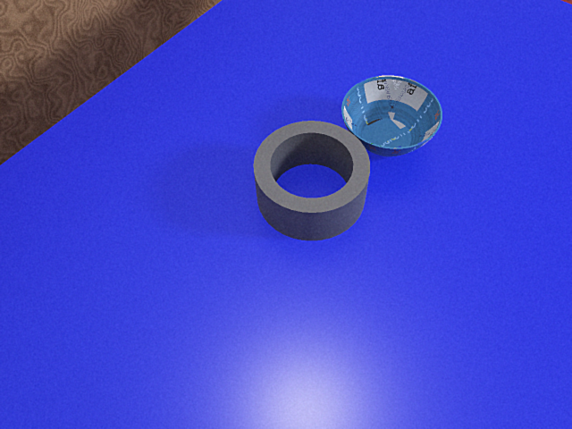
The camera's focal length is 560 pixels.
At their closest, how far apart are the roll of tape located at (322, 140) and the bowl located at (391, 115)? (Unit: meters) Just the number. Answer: 0.005
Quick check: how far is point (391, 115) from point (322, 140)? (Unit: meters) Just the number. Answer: 0.104
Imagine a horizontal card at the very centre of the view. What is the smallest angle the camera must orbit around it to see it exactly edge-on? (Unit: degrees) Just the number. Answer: 57
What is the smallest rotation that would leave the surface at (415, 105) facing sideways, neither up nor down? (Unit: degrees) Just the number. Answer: 32
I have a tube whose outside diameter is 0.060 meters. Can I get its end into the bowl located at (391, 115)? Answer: Yes
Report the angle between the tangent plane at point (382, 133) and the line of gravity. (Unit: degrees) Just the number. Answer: 90
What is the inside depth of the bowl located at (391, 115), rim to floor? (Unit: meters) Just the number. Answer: 0.039
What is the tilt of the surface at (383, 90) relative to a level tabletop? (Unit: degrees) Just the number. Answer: 62
